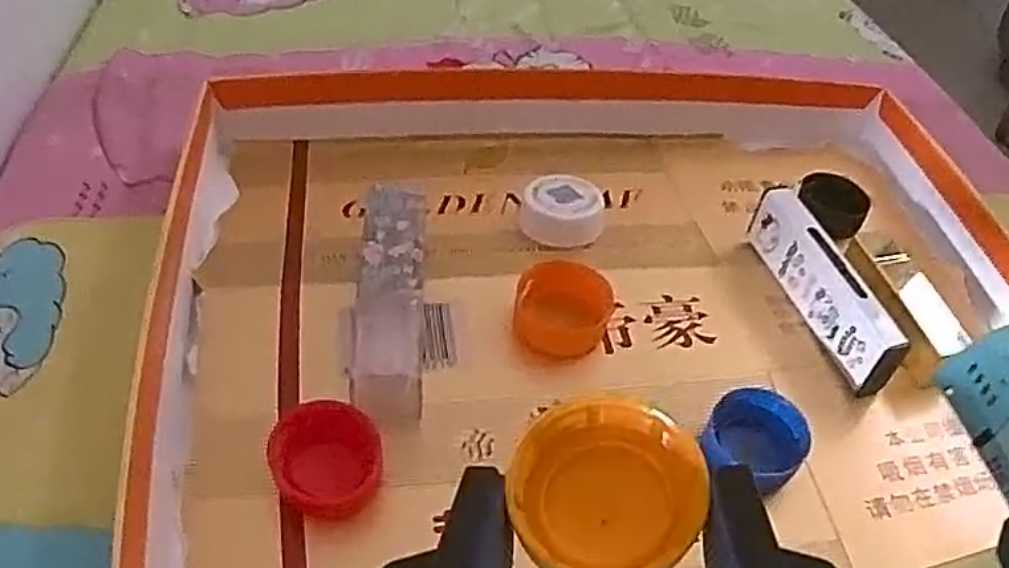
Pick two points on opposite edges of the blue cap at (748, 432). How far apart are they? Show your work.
True size ≈ 3.0 cm
Endpoints: (712, 411), (801, 462)
Size in pixels = √((801 - 712)² + (462 - 411)²) = 103 px
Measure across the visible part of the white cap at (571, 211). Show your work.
True size ≈ 2.9 cm
Endpoints: (520, 211), (603, 211)
Size in pixels = 603 - 520 = 83 px
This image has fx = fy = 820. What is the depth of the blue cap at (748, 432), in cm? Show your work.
Depth = focal length · true size / size in pixels = 820 · 3.0 / 103 = 23.9 cm
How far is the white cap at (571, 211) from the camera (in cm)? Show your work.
Depth = focal length · true size / size in pixels = 820 · 2.9 / 83 = 28.7 cm
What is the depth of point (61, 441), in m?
0.195
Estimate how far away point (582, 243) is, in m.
0.288
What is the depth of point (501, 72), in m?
0.313
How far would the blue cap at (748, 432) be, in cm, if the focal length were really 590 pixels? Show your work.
Depth = focal length · true size / size in pixels = 590 · 3.0 / 103 = 17.2 cm
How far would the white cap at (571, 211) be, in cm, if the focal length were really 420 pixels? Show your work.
Depth = focal length · true size / size in pixels = 420 · 2.9 / 83 = 14.7 cm
